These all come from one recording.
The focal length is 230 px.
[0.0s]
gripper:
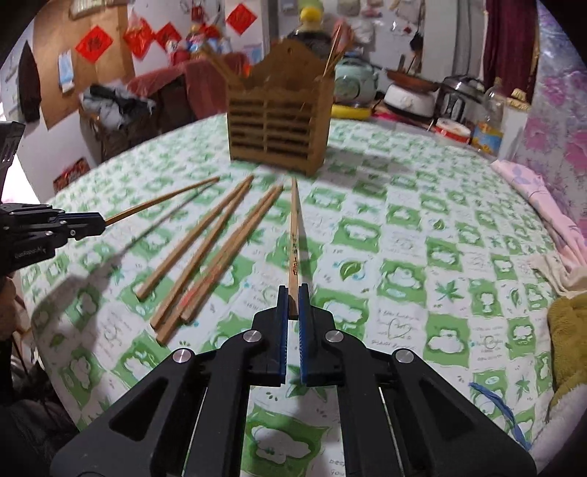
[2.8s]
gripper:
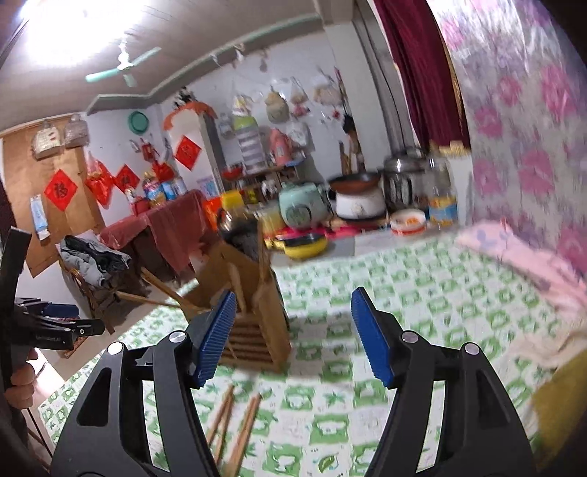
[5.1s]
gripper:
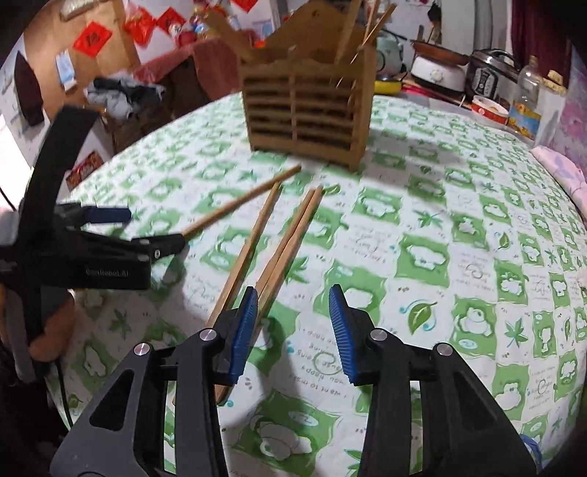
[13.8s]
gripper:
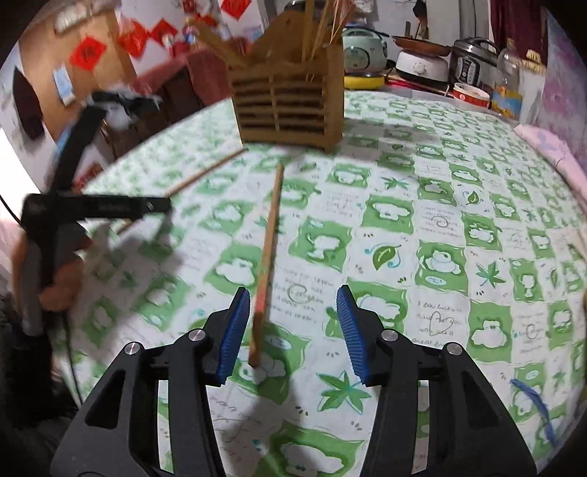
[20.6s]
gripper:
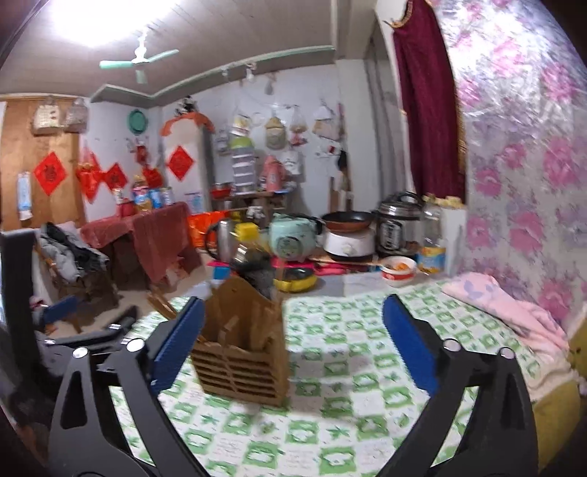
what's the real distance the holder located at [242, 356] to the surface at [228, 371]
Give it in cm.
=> 4.6 cm
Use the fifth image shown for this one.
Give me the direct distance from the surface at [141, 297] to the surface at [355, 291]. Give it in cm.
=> 195.6 cm
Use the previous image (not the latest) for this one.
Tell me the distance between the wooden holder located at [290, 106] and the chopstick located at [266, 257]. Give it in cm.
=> 19.4 cm
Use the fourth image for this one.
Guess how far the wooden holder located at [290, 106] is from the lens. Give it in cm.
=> 24.8 cm
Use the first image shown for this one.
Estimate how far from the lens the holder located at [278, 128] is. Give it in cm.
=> 28.5 cm
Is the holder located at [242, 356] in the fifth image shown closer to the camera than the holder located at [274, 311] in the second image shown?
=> yep
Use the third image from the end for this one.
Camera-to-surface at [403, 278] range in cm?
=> 14.4 cm
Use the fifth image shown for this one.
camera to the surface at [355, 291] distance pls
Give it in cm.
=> 68.0 cm
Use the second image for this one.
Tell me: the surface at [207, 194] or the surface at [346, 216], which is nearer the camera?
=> the surface at [346, 216]
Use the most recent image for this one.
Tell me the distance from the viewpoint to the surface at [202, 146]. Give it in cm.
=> 232.8 cm
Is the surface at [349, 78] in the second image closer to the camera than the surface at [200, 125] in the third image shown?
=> nope
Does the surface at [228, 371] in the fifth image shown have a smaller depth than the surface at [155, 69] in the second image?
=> yep
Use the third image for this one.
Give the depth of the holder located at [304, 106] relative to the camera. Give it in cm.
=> 21.2 cm
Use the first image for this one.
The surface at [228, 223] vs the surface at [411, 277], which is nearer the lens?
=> the surface at [411, 277]
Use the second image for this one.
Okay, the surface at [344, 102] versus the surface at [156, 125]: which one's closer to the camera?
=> the surface at [344, 102]
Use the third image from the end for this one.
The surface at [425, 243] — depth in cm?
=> 16.1 cm
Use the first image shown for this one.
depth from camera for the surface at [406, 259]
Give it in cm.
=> 18.9 cm
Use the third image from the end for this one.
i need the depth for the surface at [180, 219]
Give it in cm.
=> 20.1 cm
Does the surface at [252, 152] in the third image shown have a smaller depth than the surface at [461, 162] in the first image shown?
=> yep
